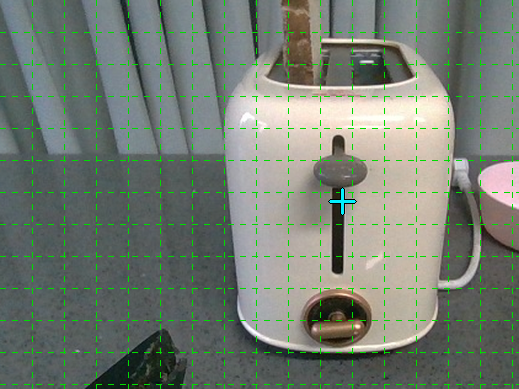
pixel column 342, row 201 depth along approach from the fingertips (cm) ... 14.1
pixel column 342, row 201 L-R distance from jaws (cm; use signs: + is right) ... -0.3
